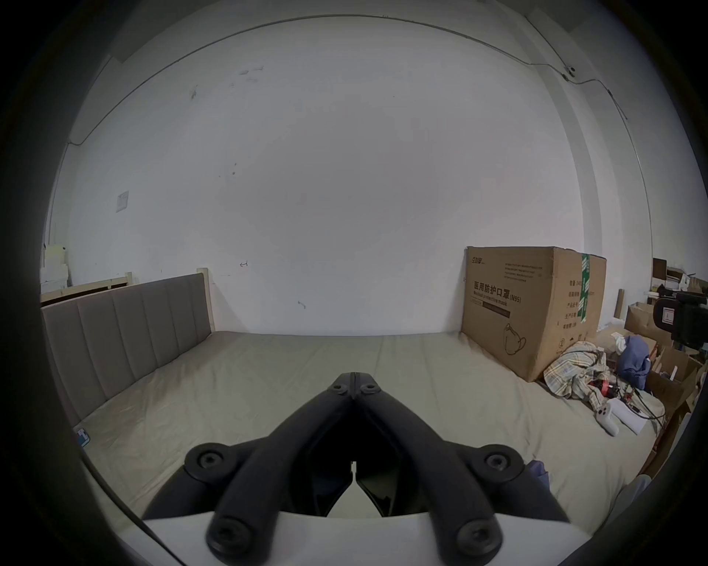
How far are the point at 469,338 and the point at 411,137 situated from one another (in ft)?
3.899

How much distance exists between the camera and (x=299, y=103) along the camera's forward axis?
3.066 feet

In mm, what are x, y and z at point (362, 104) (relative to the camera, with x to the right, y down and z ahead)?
(46, -1069, 948)

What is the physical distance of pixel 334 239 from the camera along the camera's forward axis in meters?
1.067

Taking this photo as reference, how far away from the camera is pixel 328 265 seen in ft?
3.559

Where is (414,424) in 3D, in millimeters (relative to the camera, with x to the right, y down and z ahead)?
(22, 51, 63)

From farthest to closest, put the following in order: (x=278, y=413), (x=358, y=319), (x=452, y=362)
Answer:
(x=358, y=319), (x=452, y=362), (x=278, y=413)

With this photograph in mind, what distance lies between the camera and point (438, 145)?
3.259ft

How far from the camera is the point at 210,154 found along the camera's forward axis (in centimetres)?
95.7

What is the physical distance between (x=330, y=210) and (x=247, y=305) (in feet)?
2.330

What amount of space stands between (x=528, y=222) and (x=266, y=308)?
69.96 inches

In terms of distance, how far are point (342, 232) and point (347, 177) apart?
0.300m

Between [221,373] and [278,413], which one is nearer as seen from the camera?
[278,413]

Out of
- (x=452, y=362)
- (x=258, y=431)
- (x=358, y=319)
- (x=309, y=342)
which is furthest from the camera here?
(x=358, y=319)

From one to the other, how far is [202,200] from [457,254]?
5.121 feet

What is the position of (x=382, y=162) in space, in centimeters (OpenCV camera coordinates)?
(15.4, -66.0, 101.0)

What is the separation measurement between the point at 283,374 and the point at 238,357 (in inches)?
10.46

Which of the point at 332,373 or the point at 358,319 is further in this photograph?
the point at 358,319

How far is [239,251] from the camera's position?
1058 millimetres

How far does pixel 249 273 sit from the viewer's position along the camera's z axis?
1.077 m

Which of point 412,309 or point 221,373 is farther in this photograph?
point 412,309

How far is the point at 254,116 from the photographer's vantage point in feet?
3.069

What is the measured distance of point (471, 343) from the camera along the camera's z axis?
0.941 metres
